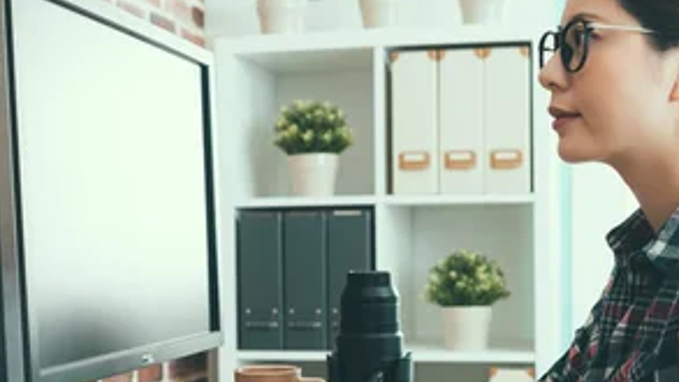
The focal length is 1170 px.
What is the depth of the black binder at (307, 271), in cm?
273.8
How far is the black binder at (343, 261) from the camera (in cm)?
272.1
